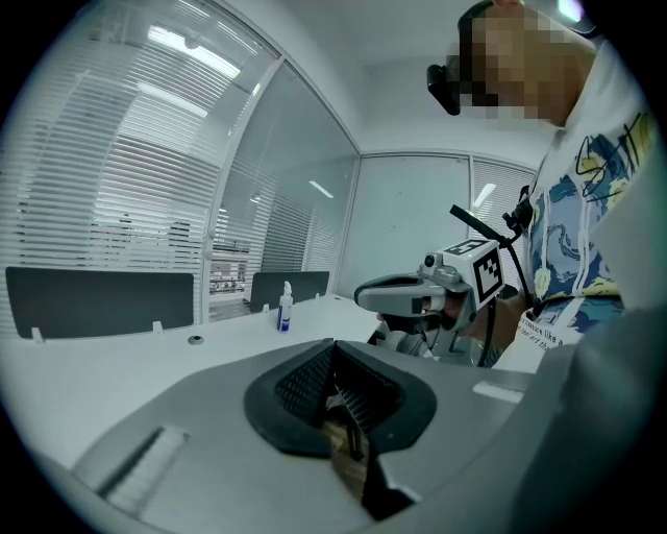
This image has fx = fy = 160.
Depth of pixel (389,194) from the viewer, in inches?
54.2
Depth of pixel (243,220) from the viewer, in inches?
27.7
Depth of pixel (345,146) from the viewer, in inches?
51.0
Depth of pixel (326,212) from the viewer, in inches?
49.7
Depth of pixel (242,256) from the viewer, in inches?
28.9
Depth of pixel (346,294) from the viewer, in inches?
61.0
